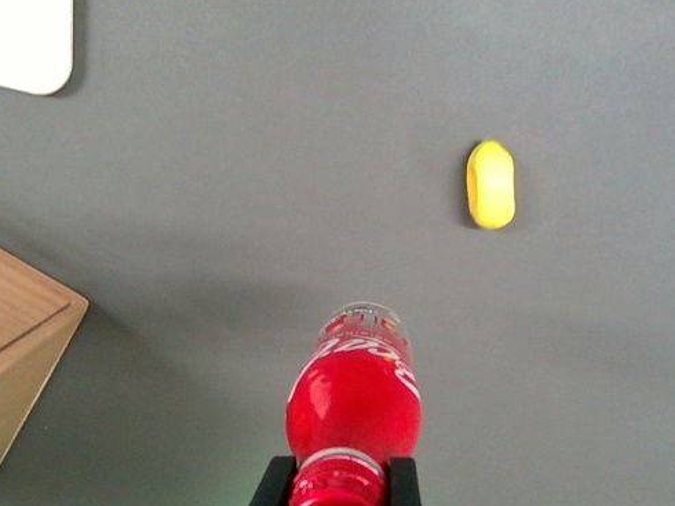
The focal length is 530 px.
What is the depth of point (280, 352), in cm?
62.0
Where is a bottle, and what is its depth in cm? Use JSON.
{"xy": [350, 403], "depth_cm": 17.3}
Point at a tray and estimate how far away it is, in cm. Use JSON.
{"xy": [4, 29], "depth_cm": 48.0}
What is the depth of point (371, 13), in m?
0.488
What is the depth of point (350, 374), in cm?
18.6
